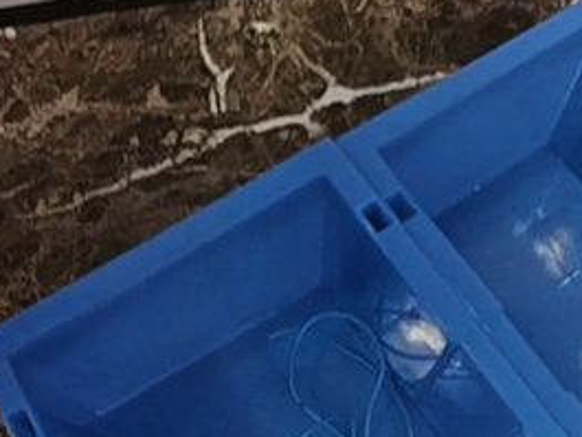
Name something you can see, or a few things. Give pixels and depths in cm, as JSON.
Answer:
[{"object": "bin", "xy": [178, 253], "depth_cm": 26.0}]

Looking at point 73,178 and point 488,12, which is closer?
point 73,178

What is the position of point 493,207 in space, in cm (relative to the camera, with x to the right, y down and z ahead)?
(10.7, -0.5, 38.9)

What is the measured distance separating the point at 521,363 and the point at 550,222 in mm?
160

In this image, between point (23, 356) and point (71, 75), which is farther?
point (71, 75)

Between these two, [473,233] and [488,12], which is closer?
[473,233]

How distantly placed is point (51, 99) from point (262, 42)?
0.432 ft

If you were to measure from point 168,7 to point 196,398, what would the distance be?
0.807 ft

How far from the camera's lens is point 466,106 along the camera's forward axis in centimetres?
30.1

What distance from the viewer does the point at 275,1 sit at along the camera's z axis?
1.504ft

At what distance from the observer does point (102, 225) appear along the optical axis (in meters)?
0.39

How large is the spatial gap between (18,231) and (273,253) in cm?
16.8

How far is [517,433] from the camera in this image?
238 millimetres

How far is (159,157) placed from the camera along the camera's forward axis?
1.351 ft

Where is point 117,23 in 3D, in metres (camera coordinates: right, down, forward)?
(-0.110, -0.121, 0.454)

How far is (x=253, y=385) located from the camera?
0.35m

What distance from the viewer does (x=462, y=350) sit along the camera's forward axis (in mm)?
246

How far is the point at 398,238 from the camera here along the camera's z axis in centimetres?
26.1
